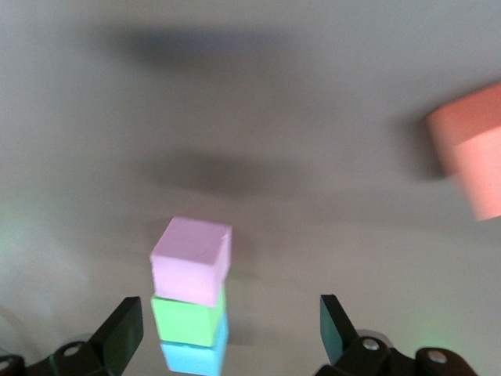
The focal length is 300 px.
Q: is the pink block at (190, 256) on the right or left of the robot hand in this shot?
A: left
Q: In the camera view, which way is the orange block at (465, 125) from the pink block at (190, 256): left or right?
A: right
Q: Relative to the photo, should the pink block at (190, 256) be pushed down or up so it arrives at the orange block at (465, 125)?
A: up
